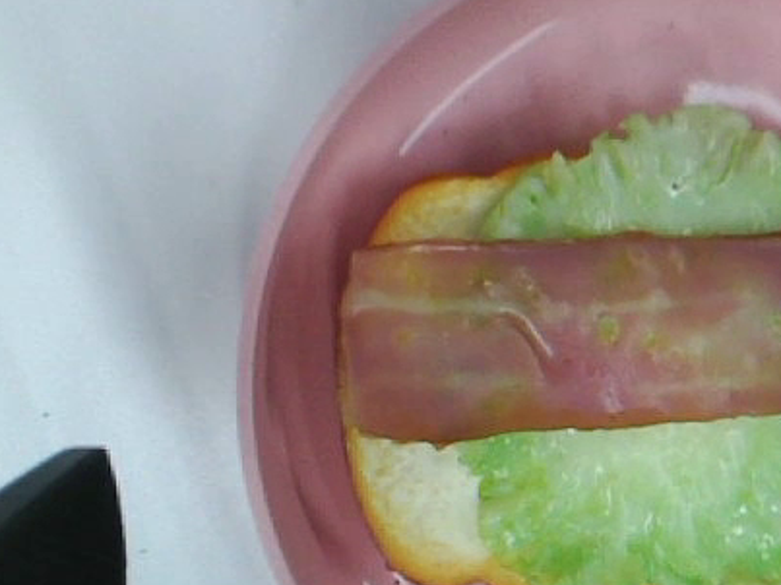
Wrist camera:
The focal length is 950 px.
forward TCP travel left to the sandwich at (621,357) - 9.0 cm
gap fingertips the plate at (607,24) - 14.0 cm
the sandwich at (621,357) lateral side vs the fingertips - right
